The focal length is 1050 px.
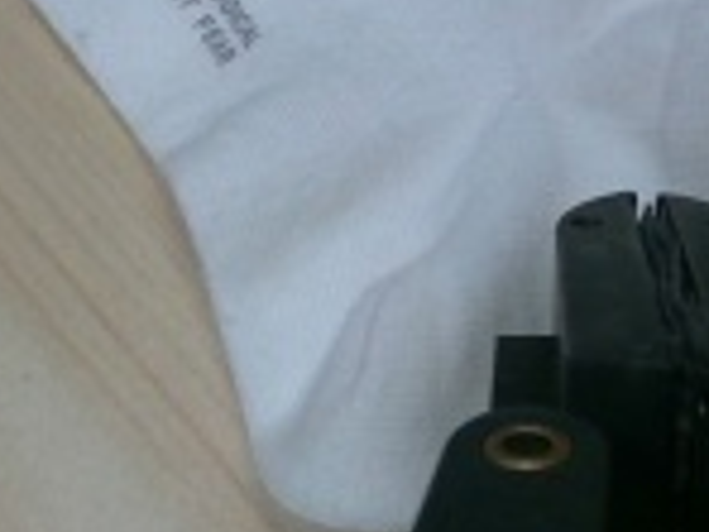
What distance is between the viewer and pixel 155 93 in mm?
145

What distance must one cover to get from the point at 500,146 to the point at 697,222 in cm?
2.8

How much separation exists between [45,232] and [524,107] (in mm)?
65

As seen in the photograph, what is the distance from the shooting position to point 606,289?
79mm

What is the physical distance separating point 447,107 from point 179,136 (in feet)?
0.135

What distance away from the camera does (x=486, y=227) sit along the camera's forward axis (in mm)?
102

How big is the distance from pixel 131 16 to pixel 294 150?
0.045 metres

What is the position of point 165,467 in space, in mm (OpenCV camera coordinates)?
(-20, 22, 123)

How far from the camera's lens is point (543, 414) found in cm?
7.1

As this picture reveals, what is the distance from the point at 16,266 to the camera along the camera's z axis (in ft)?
0.460

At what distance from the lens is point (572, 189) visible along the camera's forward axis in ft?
0.332

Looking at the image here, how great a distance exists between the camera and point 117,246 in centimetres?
13.7

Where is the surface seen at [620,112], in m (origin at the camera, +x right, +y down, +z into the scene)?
(0.028, -0.016, 0.106)

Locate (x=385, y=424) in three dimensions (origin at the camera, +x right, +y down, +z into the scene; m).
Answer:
(0.003, 0.014, 0.097)

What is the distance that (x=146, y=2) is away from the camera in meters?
0.149

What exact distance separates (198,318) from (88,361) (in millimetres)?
14

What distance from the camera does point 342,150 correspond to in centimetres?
11.6

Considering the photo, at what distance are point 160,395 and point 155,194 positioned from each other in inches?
1.06
